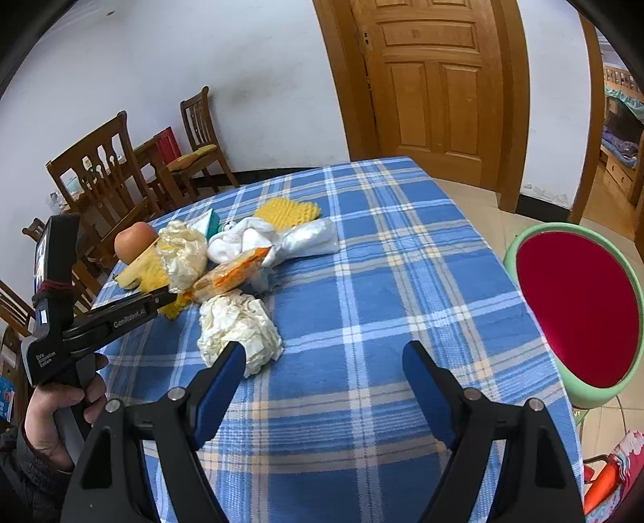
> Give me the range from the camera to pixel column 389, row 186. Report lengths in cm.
roughly 31.0 cm
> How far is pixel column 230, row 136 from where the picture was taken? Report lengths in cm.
roughly 157.0 cm
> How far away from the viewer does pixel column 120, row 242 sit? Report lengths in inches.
roughly 10.8 in
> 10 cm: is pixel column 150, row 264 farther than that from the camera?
yes
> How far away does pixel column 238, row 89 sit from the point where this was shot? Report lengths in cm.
roughly 121.6 cm
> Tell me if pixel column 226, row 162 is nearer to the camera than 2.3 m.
yes
